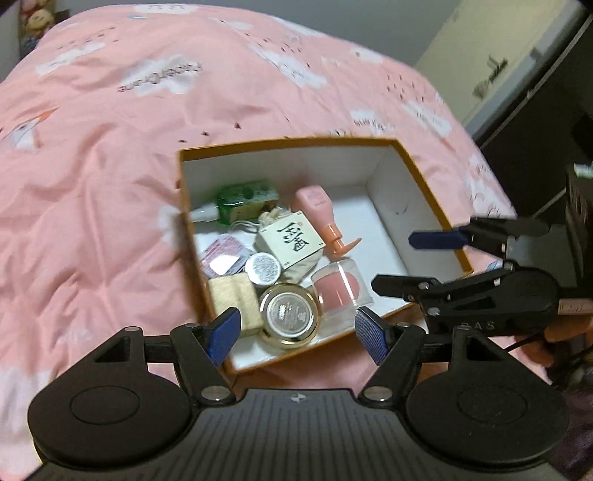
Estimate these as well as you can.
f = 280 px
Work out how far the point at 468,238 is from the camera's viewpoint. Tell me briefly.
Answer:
About 21.0 centimetres.
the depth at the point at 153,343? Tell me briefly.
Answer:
Close to 8.7 centimetres.
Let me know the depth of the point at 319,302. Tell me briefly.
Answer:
It's 31.7 centimetres away.
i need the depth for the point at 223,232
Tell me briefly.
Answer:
Roughly 34.0 centimetres from the viewpoint.
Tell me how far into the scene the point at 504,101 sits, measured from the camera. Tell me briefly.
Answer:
It's roughly 142.3 centimetres from the lens.
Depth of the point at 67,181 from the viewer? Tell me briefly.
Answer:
About 24.2 centimetres.
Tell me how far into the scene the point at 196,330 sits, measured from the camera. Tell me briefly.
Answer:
The depth is 10.5 centimetres.
